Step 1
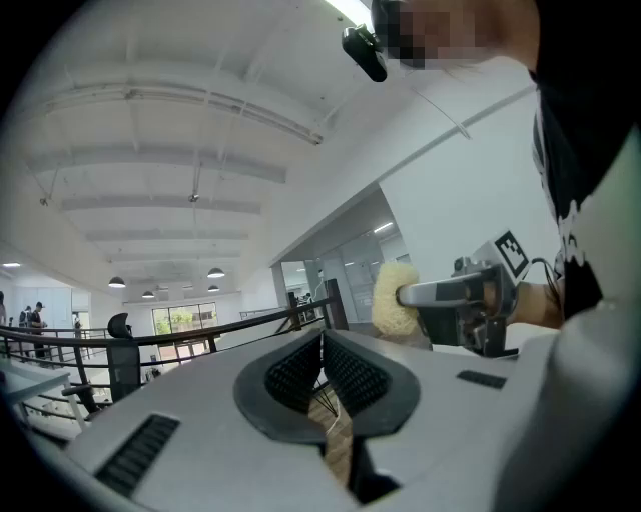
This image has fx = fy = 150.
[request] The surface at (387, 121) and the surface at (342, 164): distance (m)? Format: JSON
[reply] {"result_m": 0.84}
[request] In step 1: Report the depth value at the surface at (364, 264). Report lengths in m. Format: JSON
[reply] {"result_m": 4.25}
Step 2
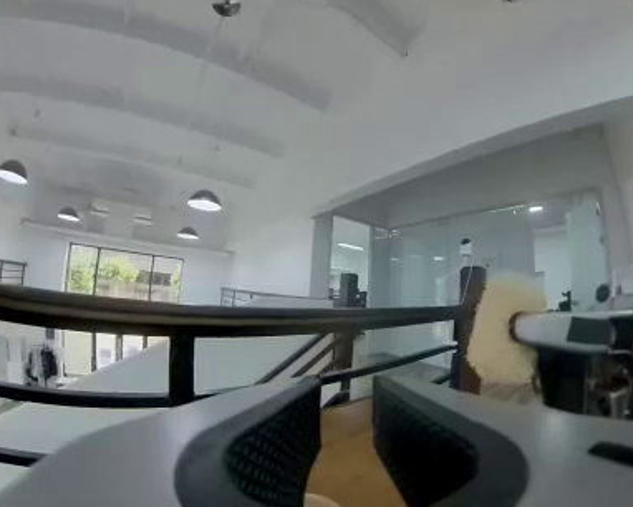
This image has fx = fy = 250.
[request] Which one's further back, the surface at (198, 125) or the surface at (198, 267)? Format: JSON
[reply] {"result": "surface at (198, 267)"}
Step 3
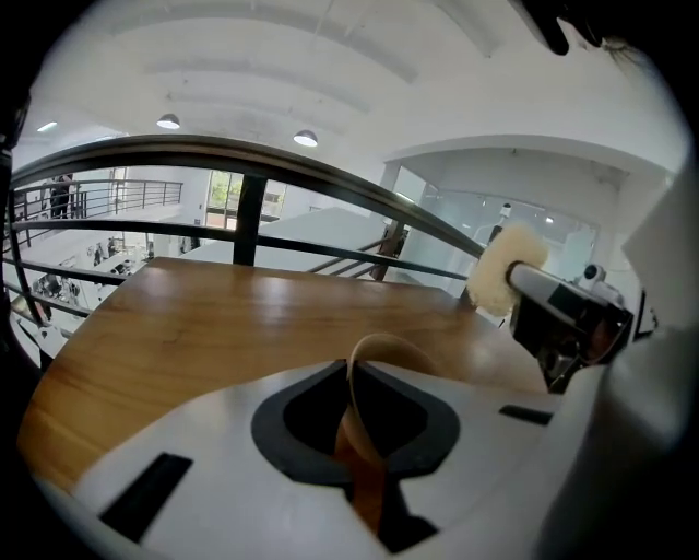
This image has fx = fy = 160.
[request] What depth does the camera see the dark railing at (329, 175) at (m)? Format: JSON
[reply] {"result_m": 0.39}
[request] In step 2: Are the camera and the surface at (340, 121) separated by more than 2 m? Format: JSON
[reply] {"result": true}
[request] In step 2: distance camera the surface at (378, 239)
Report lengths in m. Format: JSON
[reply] {"result_m": 4.90}
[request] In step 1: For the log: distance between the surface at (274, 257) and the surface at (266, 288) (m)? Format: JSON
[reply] {"result_m": 1.55}
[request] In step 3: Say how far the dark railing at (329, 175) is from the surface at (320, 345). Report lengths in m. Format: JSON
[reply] {"result_m": 0.41}
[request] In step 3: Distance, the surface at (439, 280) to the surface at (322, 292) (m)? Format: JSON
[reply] {"result_m": 4.17}
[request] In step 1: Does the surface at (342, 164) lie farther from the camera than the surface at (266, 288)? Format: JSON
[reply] {"result": false}
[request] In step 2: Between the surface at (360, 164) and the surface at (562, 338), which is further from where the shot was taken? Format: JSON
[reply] {"result": "surface at (360, 164)"}
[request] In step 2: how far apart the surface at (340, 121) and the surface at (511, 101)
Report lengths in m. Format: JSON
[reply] {"result_m": 2.28}
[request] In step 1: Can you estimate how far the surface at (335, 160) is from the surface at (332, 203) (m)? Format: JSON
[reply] {"result_m": 0.69}
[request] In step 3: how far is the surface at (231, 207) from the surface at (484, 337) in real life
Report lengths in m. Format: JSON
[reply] {"result_m": 9.11}
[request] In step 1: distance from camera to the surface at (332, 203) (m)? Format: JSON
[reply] {"result_m": 2.17}
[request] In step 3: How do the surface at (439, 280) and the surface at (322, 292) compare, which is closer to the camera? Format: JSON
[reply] {"result": "surface at (322, 292)"}
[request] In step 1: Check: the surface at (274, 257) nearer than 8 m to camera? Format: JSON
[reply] {"result": true}
